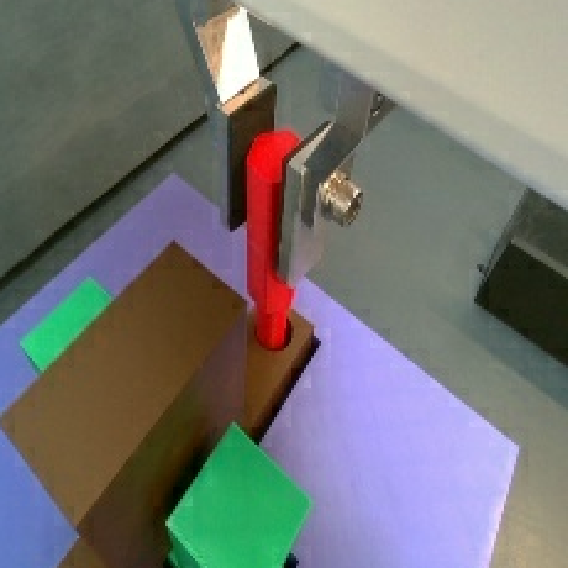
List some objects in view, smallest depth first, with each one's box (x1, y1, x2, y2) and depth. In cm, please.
green block: [20, 277, 111, 373], 12.8 cm
brown block: [242, 311, 316, 440], 17.9 cm

